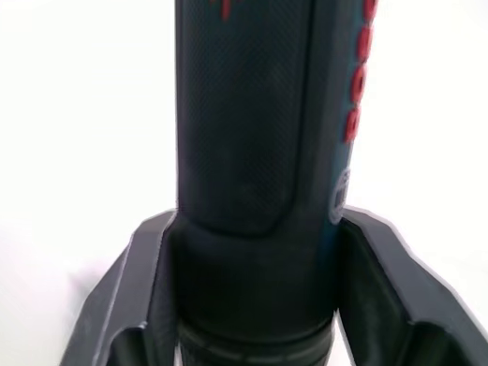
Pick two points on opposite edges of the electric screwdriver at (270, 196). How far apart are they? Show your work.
Real span ≈ 3.3 cm
Endpoints: (178, 195), (345, 197)
Span in the image = √((345 − 178)² + (197 − 195)²) = 167 px
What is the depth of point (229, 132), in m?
0.062
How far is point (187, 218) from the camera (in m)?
0.073
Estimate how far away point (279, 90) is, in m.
0.058
